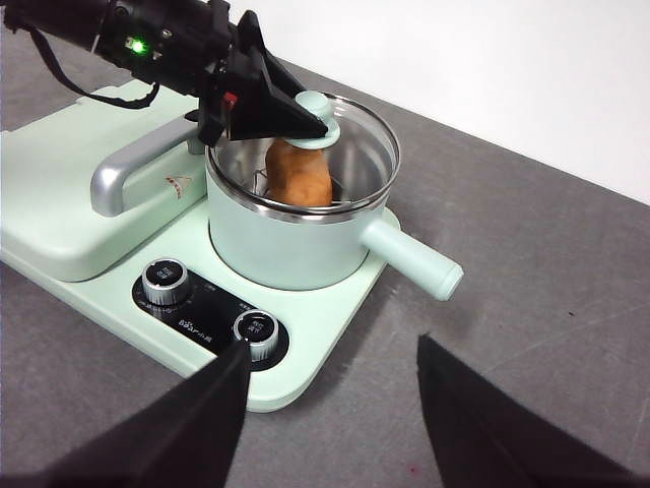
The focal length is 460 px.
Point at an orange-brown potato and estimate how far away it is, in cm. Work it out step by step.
Position in the image: (297, 172)
Endpoints: (267, 172), (328, 172)
Apparent size = 328 - 267 = 61 px
Actual size ≈ 5.3 cm
Depth = focal length * actual size / apparent size = 460 * 5.3 / 61 = 40.0 cm
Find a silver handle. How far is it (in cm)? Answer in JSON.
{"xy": [114, 170], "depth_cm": 35.3}
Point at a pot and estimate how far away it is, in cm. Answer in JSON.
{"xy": [285, 246], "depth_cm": 35.4}
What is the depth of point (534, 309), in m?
0.493
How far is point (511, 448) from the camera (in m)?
0.072
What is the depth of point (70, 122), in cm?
44.6
